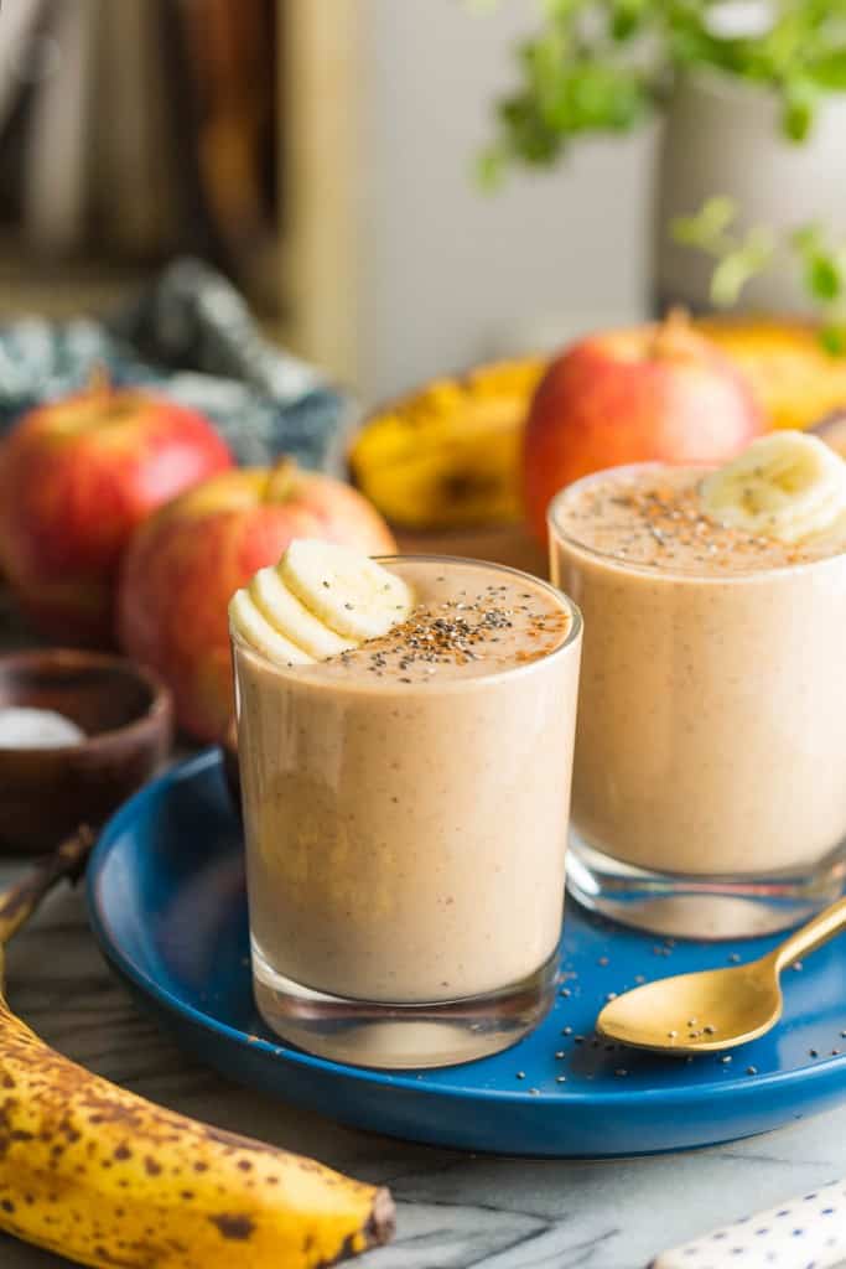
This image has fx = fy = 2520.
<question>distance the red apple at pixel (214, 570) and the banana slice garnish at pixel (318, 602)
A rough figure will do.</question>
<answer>About 20cm.</answer>
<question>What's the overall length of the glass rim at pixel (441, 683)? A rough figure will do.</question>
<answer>About 8cm.</answer>
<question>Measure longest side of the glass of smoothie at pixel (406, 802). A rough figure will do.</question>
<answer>About 11cm.</answer>
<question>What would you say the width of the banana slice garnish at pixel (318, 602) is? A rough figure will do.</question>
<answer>About 3cm.</answer>
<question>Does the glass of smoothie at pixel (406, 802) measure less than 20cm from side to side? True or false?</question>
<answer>True.</answer>
